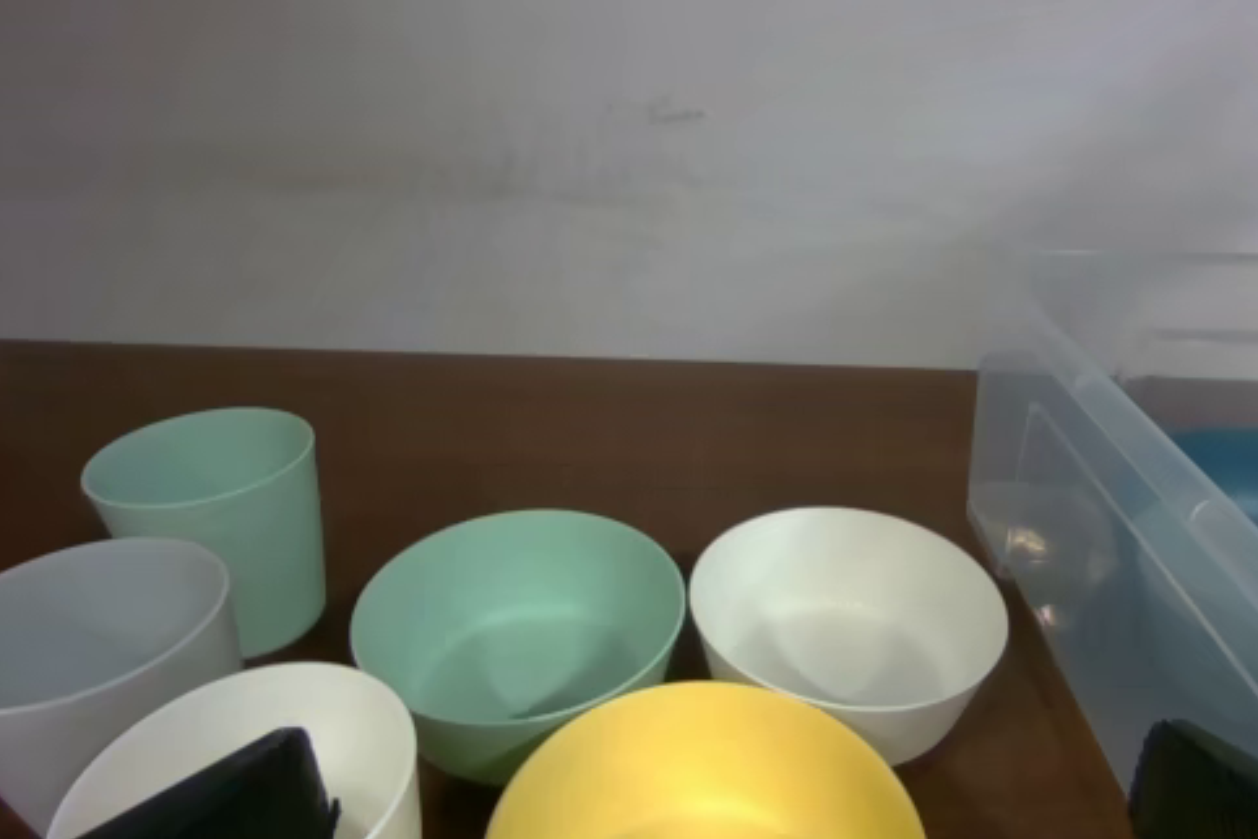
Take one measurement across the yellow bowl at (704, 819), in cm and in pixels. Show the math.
Real span ≈ 11.7 cm
Opposite edges: (498, 810), (912, 810)
Apparent span = 912 − 498 = 414 px
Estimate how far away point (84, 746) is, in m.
0.223
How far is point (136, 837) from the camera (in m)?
0.068
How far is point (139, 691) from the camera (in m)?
0.225
